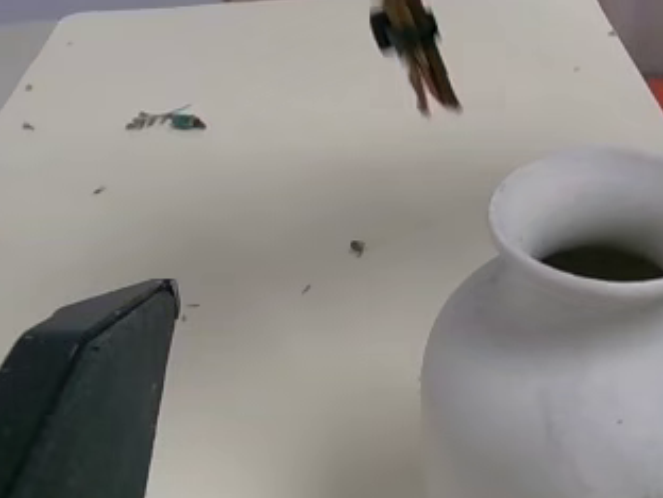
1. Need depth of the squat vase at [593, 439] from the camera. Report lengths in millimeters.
approx. 165 mm
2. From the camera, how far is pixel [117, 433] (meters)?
approx. 0.082 m
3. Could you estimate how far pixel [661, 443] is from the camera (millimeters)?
approx. 164 mm
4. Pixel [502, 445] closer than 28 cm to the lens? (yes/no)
yes
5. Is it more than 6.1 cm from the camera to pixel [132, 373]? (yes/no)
yes
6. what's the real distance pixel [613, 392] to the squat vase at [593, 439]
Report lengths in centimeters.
approx. 1.0 cm
